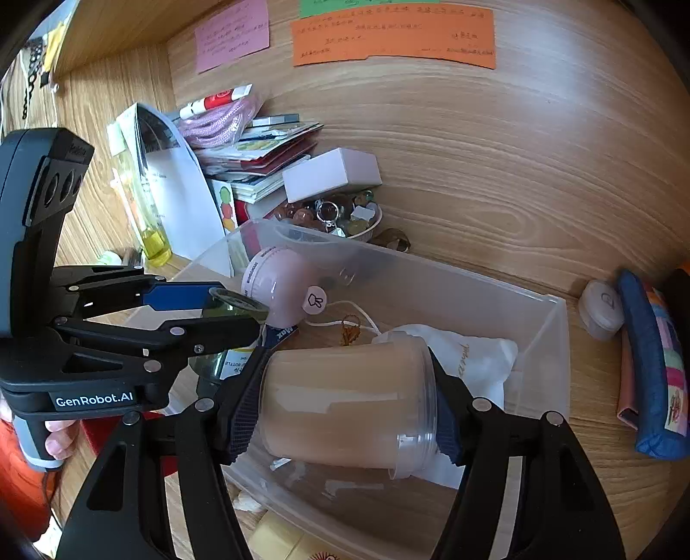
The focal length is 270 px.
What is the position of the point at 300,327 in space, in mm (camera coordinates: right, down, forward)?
(-34, 33, 210)

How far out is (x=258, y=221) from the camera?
223 millimetres

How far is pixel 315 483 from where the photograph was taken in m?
0.127

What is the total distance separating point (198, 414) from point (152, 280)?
0.340 feet

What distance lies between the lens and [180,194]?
23.7cm

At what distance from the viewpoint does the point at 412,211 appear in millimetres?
269

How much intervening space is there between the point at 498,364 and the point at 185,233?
1.116ft

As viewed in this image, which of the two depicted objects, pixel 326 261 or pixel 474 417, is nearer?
pixel 474 417

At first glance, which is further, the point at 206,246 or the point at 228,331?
the point at 206,246

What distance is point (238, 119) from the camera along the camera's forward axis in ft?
0.681

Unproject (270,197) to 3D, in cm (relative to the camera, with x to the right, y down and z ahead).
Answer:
(-7.0, -8.6, 24.2)

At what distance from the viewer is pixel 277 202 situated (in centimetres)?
25.1

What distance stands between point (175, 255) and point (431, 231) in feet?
1.127

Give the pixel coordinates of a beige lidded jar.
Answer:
(345,405)

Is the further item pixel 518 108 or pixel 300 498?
pixel 518 108

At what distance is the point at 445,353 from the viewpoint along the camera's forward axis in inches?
5.81

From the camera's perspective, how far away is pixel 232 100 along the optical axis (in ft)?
0.692

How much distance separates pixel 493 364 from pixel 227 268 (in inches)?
8.80
